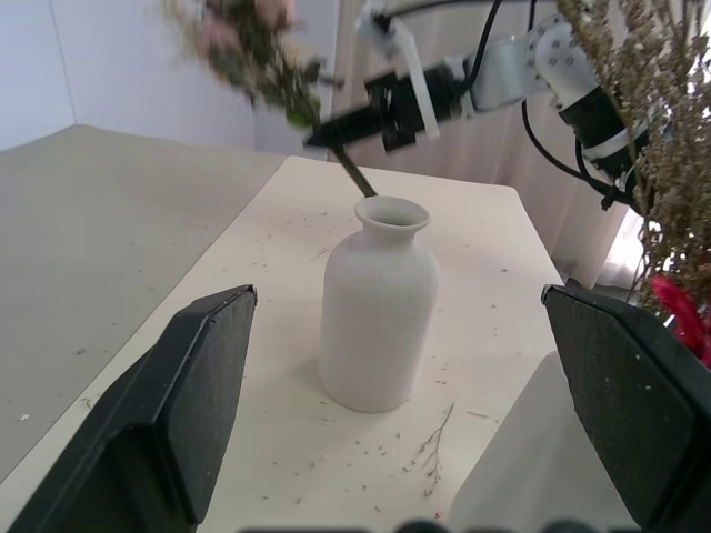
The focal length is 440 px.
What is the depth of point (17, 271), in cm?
40.1
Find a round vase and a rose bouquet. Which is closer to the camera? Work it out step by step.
Round vase: pixel (378, 304), depth ≈ 25.8 cm
Rose bouquet: pixel (262, 50), depth ≈ 32.8 cm
Comparison: 25.8 < 32.8
Answer: round vase
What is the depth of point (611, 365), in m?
0.076
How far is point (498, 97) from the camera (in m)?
0.370
